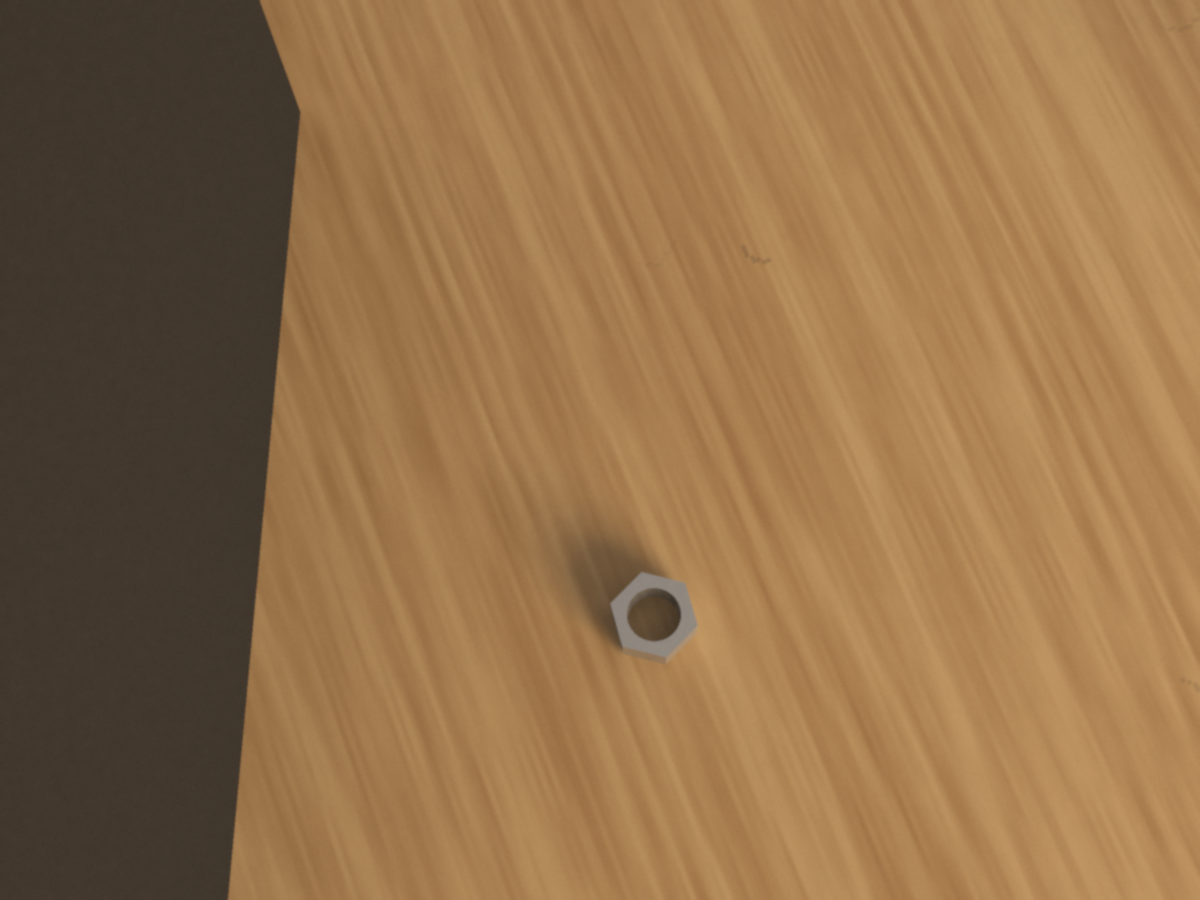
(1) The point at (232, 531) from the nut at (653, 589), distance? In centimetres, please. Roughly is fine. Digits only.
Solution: 7
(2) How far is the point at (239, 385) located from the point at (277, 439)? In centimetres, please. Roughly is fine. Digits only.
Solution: 3
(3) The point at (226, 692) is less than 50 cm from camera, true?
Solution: yes
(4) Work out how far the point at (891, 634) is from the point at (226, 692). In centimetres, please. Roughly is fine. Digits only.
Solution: 11
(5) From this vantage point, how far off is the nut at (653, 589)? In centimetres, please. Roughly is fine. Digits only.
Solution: 33
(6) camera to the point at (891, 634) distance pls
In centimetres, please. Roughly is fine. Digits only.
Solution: 33
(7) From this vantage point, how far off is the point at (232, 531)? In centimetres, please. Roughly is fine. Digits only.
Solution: 31
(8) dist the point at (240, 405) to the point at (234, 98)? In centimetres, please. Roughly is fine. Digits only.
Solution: 5
